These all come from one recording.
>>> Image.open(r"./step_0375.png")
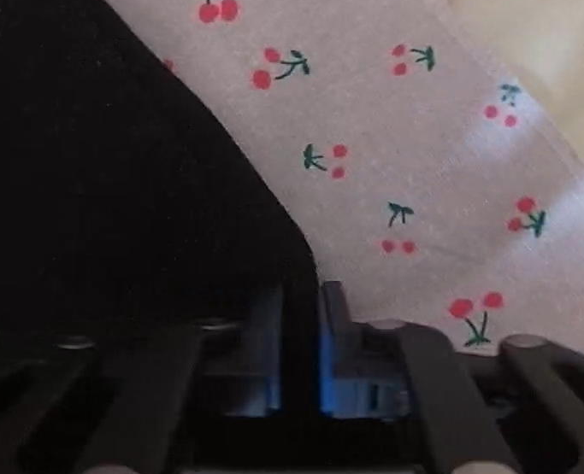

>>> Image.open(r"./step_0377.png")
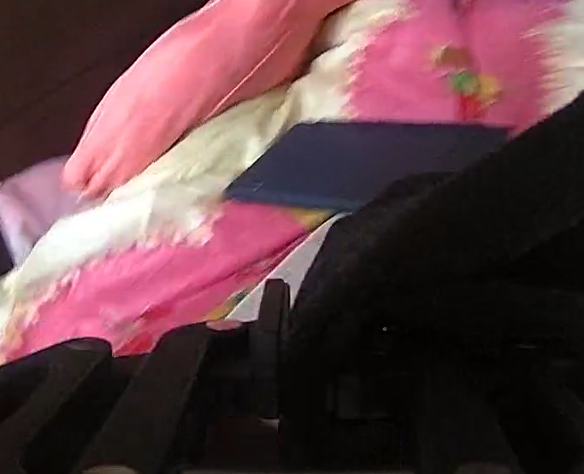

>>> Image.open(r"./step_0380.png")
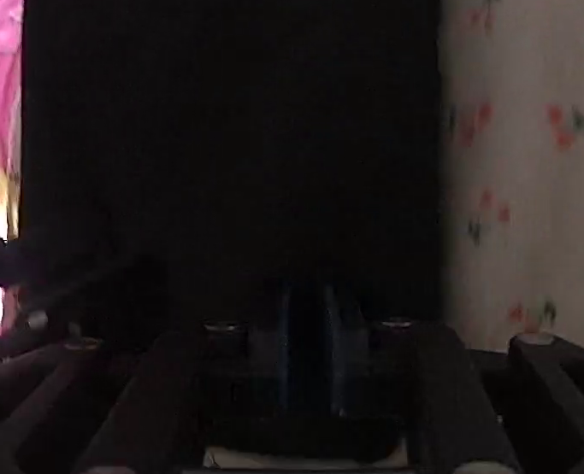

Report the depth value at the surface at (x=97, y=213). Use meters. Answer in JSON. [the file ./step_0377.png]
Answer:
{"value_m": 0.557}
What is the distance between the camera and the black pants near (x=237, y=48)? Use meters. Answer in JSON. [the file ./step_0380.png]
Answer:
{"value_m": 0.177}
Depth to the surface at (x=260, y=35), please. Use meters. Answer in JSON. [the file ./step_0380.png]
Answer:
{"value_m": 0.173}
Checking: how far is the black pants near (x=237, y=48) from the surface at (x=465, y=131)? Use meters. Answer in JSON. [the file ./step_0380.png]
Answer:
{"value_m": 0.071}
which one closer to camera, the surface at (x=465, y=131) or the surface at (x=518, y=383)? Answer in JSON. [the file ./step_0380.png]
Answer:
{"value": "surface at (x=518, y=383)"}
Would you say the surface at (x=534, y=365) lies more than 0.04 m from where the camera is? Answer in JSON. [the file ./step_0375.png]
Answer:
{"value": true}
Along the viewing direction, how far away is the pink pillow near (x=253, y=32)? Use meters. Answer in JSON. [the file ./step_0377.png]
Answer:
{"value_m": 0.608}
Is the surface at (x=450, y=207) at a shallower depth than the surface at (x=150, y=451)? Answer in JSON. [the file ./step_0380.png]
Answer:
{"value": false}
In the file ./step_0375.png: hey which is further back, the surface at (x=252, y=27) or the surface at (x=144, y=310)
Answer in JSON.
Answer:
{"value": "surface at (x=252, y=27)"}
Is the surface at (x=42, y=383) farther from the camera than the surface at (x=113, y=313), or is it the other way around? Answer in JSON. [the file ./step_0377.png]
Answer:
{"value": "surface at (x=113, y=313)"}
